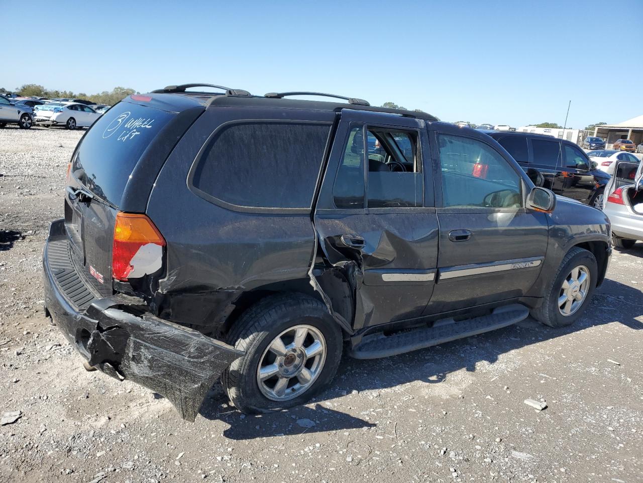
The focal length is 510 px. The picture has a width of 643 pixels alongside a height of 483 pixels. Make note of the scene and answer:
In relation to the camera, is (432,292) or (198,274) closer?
(198,274)

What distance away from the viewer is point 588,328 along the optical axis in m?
5.16

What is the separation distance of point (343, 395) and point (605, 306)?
387 cm

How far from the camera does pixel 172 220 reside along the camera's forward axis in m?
2.72

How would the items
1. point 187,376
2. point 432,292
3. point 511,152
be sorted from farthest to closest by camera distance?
point 511,152, point 432,292, point 187,376

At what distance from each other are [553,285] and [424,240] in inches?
73.8

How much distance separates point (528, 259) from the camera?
14.3 feet

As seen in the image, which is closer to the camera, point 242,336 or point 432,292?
point 242,336

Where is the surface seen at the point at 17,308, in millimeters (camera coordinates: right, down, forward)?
(-2595, 573, 4324)

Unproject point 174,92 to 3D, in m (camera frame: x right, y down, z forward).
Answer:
(-1.08, -1.09, 3.72)

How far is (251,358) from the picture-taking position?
10.0 ft

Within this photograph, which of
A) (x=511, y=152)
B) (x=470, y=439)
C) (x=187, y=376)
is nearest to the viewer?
(x=187, y=376)

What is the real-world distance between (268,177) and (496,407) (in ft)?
7.40

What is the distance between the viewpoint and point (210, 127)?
291 cm

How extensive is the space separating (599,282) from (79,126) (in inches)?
1166

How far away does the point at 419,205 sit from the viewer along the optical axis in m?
3.69

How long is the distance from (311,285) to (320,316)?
21 centimetres

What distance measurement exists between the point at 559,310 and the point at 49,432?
14.4 feet

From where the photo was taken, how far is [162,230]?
2699 millimetres

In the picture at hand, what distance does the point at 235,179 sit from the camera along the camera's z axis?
116 inches

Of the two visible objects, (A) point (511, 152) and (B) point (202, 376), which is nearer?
(B) point (202, 376)

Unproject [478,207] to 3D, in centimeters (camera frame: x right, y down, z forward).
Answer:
(125, -27, 401)

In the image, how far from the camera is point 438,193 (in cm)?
377
